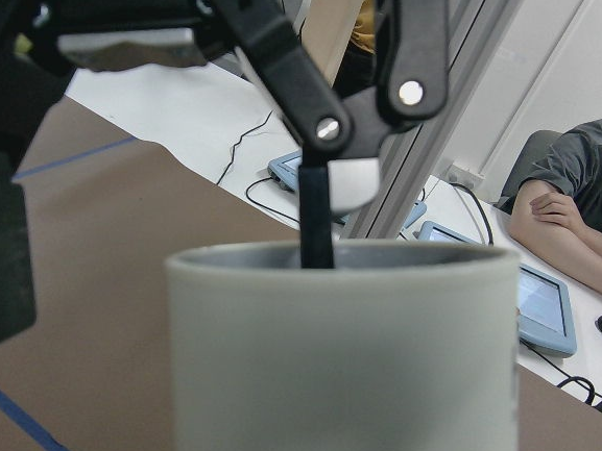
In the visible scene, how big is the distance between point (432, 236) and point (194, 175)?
483 mm

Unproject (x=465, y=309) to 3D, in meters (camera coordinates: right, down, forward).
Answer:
(0.035, 0.018, 0.102)

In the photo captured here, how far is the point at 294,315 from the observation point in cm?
9.5

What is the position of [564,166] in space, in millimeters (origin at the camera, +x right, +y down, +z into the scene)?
(623, -141, 1144)

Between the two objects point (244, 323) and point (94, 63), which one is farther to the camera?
point (94, 63)

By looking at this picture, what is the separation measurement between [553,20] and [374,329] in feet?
7.840

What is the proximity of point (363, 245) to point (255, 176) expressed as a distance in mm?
814

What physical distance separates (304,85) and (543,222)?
3.604ft

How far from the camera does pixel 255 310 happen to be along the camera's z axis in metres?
0.098

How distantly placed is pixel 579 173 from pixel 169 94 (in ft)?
3.285

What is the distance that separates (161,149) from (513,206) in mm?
827

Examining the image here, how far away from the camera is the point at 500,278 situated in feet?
0.365

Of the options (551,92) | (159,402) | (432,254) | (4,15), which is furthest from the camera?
(551,92)

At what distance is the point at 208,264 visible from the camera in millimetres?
154

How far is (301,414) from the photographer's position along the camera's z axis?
97mm

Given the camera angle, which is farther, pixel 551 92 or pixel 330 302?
pixel 551 92

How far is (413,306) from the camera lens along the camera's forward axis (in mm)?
97

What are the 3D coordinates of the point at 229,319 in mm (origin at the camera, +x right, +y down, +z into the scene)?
(-15, 20, 101)

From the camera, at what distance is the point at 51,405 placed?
0.380 metres

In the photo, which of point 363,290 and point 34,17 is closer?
point 363,290

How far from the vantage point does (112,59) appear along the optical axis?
13.2 cm

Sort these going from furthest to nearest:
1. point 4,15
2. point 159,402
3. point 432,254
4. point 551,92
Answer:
point 551,92 > point 159,402 > point 432,254 > point 4,15

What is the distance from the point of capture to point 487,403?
0.354 ft
